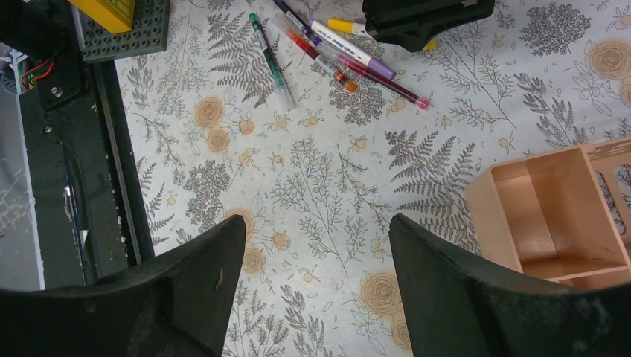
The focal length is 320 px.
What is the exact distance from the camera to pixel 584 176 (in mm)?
220

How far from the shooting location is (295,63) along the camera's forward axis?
0.381 m

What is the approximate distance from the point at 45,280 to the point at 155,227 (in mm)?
165

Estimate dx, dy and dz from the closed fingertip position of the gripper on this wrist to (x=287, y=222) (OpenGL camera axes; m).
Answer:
(-0.033, -0.025, -0.198)

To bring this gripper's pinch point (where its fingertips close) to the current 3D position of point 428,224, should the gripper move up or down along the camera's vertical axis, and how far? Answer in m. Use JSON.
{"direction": "down", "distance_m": 0.023}

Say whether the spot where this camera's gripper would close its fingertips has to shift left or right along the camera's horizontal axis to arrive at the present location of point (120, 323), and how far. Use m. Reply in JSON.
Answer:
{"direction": "left", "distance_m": 0.035}

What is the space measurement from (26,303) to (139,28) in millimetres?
496

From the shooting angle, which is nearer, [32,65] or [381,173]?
[381,173]

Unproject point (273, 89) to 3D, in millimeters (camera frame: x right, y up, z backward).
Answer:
(-53, 110, -381)

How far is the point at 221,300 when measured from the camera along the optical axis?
114mm

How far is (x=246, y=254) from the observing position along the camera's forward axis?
1.151ft

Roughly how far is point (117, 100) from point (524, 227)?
0.511m

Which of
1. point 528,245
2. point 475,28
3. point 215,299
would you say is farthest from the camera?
point 475,28

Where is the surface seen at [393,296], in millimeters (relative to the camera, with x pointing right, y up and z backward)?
(72, -110, -310)

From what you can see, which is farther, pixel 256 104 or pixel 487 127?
pixel 256 104

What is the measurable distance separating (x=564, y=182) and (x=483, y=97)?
12.0cm

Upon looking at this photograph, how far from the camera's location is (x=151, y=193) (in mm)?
393

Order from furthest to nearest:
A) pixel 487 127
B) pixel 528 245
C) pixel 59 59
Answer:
pixel 59 59
pixel 487 127
pixel 528 245

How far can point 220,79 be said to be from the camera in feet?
1.315

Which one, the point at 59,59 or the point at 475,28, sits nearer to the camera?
the point at 475,28

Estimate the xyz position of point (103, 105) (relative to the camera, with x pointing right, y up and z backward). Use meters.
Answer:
(-0.298, 0.106, -0.441)

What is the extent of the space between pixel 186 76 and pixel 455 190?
0.352m

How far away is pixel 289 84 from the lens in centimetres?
37.8

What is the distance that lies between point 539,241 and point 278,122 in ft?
0.942

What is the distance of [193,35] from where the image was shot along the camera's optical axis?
1.389 ft

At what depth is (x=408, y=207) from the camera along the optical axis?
323 mm

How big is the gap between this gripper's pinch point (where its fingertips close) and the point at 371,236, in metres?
0.188
